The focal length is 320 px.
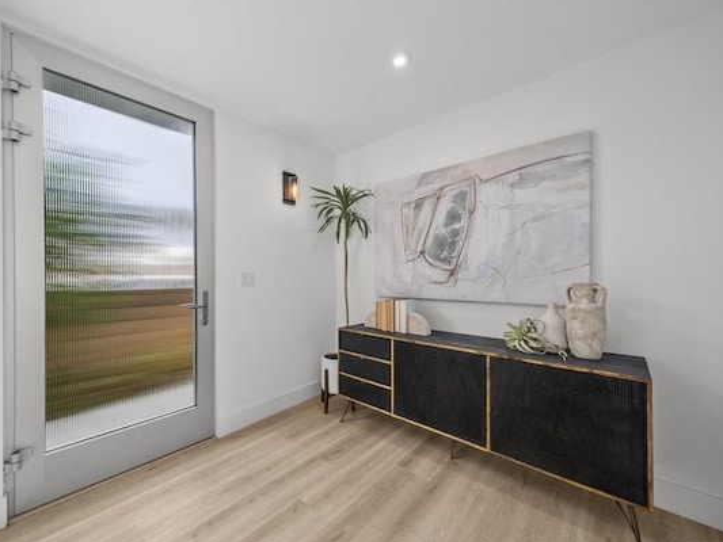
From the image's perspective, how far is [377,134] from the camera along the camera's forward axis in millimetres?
3006

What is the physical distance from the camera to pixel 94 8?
1551mm

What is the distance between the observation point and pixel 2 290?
155 centimetres

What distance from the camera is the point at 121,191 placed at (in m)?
2.00

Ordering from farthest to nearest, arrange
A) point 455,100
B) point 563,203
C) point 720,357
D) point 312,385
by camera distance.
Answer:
point 312,385, point 455,100, point 563,203, point 720,357

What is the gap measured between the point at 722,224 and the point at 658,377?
2.72ft

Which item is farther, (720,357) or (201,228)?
(201,228)

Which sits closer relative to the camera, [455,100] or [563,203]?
[563,203]

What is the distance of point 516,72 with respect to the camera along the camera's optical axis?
2142 millimetres

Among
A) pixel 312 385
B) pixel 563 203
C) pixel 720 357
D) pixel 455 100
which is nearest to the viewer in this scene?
pixel 720 357

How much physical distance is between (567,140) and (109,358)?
3147mm

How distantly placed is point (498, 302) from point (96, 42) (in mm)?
2936

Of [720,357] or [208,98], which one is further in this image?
[208,98]

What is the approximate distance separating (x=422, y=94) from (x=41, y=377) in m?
2.93

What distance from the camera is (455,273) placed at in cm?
253

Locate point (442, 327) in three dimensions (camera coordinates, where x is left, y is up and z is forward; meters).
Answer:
(-0.65, -0.46, 2.64)

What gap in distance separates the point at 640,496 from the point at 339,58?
107 inches

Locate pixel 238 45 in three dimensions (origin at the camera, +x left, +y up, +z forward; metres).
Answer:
(0.71, 1.29, 1.84)

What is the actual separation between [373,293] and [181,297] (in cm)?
165

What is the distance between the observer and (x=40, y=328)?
5.47 ft

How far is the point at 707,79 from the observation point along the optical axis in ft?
5.59

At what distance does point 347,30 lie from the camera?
5.75ft

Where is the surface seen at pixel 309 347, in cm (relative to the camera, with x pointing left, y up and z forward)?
(52, -77, 319)
